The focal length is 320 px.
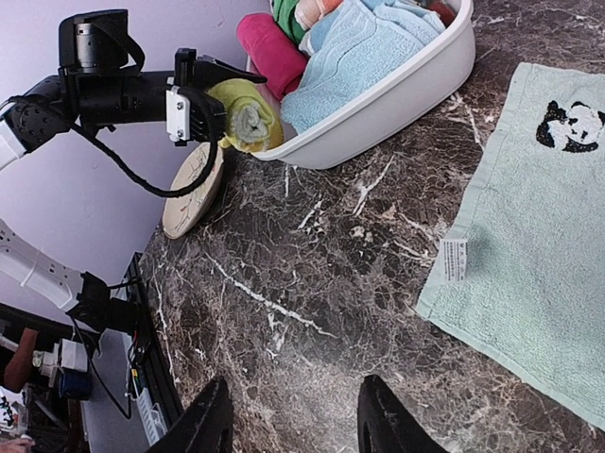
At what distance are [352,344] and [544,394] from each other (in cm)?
15.8

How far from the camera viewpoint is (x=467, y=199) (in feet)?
0.744

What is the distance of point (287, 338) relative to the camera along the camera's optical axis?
0.309 metres

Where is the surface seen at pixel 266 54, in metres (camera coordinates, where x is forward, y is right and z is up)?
(0.404, -0.038, 0.240)

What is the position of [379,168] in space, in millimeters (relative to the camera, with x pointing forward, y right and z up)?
(307, 84, 58)

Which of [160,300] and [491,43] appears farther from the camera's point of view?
[160,300]

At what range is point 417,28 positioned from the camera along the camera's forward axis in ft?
0.681

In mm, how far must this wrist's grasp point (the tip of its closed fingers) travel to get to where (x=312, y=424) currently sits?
199

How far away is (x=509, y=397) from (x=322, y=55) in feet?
1.077

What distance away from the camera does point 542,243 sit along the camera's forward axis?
17.4cm

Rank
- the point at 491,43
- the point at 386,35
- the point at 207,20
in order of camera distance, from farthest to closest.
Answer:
1. the point at 207,20
2. the point at 491,43
3. the point at 386,35

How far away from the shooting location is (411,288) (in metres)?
0.240

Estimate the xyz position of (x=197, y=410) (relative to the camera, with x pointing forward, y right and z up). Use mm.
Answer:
(71, -25, -47)

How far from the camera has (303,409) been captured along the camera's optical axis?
0.262 meters

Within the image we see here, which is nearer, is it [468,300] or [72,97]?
[468,300]

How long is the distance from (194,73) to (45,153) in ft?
1.664

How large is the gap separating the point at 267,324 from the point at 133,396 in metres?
0.372

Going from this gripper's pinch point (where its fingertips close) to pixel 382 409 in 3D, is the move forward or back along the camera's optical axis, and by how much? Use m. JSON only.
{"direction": "back", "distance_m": 0.022}

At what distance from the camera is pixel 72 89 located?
0.255m

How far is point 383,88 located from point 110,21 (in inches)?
10.01

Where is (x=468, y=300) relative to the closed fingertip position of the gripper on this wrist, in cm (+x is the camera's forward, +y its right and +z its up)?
(10.6, 12.2, 0.1)

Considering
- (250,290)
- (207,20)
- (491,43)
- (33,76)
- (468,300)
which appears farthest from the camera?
(207,20)

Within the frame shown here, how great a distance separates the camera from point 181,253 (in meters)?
0.548

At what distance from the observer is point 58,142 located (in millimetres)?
549

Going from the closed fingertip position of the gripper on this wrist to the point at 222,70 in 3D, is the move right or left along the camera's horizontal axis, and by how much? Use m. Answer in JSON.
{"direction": "left", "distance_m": 0.071}

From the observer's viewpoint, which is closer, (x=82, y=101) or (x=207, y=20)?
(x=82, y=101)

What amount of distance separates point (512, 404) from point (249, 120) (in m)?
0.322
